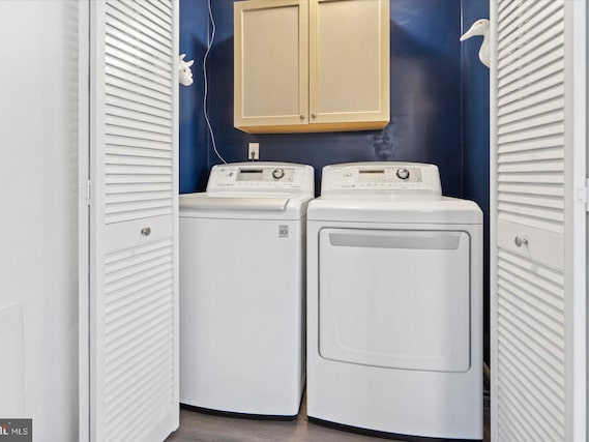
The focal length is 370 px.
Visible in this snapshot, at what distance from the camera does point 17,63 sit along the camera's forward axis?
100 centimetres

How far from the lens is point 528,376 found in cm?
106

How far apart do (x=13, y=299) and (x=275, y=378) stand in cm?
105

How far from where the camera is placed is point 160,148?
1.46 metres

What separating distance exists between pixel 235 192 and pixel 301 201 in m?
0.63

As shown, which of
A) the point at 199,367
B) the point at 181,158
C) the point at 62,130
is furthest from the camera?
the point at 181,158

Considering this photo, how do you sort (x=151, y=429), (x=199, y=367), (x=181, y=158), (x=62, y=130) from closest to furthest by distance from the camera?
(x=62, y=130), (x=151, y=429), (x=199, y=367), (x=181, y=158)

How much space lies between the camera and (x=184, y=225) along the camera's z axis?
1.70 m

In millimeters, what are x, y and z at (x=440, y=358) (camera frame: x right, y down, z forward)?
(580, 548, 1479)

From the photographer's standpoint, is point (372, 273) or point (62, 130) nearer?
point (62, 130)

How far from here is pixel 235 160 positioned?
101 inches

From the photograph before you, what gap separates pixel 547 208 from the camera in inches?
37.4

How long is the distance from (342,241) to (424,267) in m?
0.34

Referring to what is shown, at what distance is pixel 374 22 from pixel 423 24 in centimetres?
48

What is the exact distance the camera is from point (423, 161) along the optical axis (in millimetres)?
2348

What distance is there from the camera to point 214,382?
5.59 ft

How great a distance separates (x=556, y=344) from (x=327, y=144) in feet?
5.90

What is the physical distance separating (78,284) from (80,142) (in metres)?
0.46

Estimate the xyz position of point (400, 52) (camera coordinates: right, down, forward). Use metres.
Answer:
(0.67, -1.07, 2.35)

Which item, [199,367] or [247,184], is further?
[247,184]

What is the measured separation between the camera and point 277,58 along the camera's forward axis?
216 centimetres

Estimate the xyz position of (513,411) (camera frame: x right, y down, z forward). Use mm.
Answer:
(675, 586, 1146)

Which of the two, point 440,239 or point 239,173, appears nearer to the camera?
point 440,239
